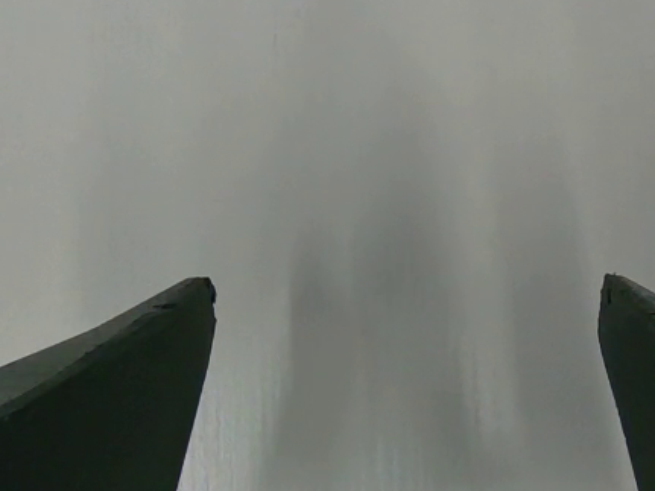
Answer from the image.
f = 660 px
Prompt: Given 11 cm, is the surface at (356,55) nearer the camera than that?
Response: Nope

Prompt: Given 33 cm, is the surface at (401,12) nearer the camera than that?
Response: Yep

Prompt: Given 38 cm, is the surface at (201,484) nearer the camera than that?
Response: Yep

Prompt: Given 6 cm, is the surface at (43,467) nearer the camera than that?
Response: Nope

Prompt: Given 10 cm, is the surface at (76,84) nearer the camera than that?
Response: Nope

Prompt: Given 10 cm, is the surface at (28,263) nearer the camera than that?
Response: Nope

